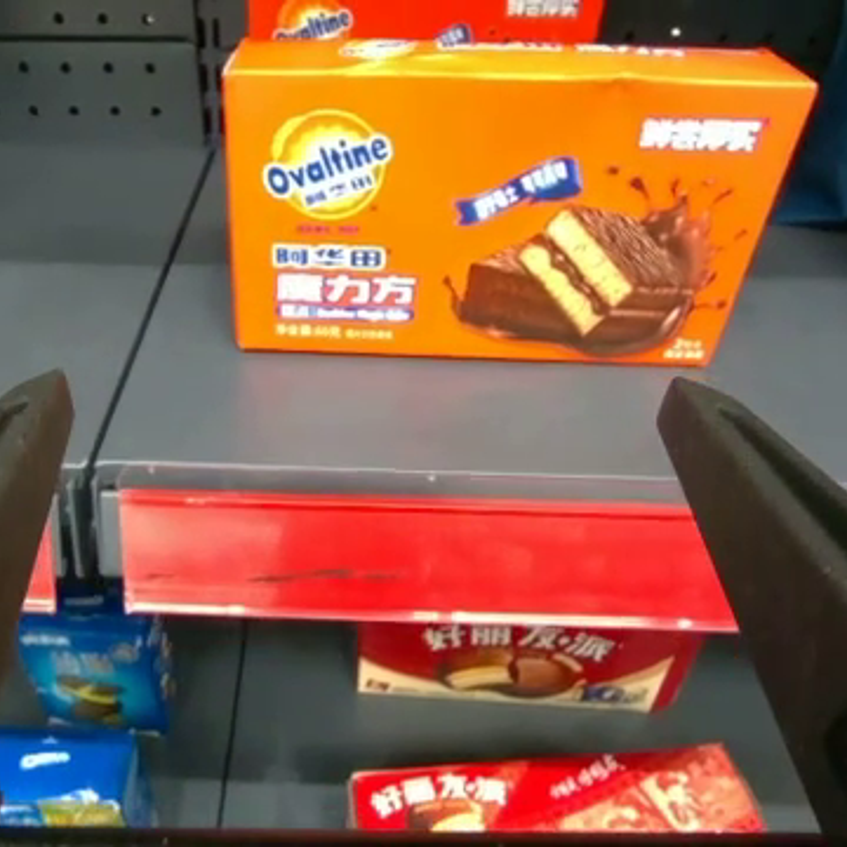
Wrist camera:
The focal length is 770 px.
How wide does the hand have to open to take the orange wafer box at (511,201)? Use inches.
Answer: 4.2 inches
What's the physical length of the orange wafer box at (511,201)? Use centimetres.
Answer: 18.1 centimetres
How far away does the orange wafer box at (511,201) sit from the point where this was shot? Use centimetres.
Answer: 25.8 centimetres
